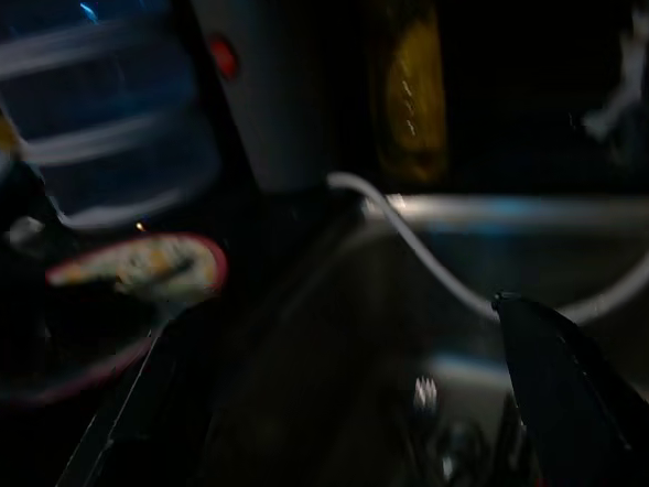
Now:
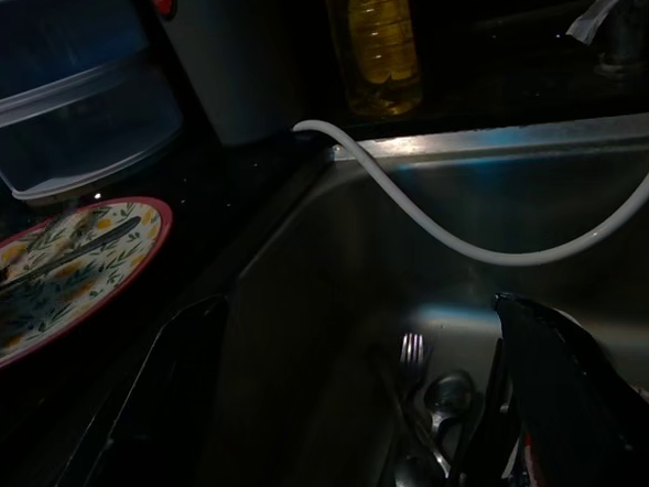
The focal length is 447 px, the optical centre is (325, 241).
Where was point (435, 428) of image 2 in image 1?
[446, 475]
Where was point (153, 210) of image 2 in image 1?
[205, 248]
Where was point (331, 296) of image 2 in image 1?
[353, 340]
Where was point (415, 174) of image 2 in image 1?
[439, 233]
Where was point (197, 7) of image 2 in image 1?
[256, 72]
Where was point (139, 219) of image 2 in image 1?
[192, 256]
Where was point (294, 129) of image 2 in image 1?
[328, 181]
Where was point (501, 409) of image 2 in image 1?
[510, 461]
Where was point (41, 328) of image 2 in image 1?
[106, 350]
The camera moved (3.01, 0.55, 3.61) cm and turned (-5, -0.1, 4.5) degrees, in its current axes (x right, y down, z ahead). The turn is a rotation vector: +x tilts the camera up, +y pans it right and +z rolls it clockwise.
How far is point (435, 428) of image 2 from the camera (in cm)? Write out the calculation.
Match in image 1: (446, 475)
Lens distortion: small
With the camera's turn undone = (446, 475) rotated by (5, 0.1, -4.5) degrees = (458, 418)
Shift in x = 458 - 435 = 23 px
Pixels from centre = 458 - 325 = 133 px
Depth = (focal length × move right - pixels from centre × move ahead) / shift = (447 × 3.01 - 133 × 3.61) / 23 = (1345.47 - 480.13) / 23 = 865.34 / 23 = 37.6 cm
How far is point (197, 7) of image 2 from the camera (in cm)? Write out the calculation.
Match in image 1: (256, 72)
Lens distortion: small
With the camera's turn undone = (256, 72) rotated by (5, 0.1, -4.5) degrees = (239, 32)
Shift in x = 239 - 197 = 42 px
Pixels from centre = 239 - 325 = -86 px
Depth = (focal length × move right - pixels from centre × move ahead) / shift = (447 × 3.01 - (-86) × 3.61) / 42 = (1345.47 - (-310.46)) / 42 = 1655.93 / 42 = 39.4 cm
